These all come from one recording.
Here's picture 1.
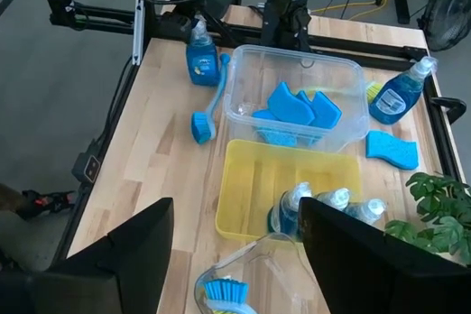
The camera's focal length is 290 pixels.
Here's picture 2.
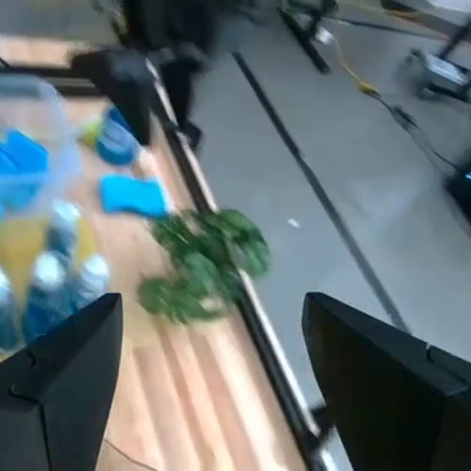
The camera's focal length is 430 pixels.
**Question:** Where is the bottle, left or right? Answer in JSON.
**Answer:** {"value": "left"}

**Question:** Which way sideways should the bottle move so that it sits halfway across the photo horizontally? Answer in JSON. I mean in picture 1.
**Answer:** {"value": "left"}

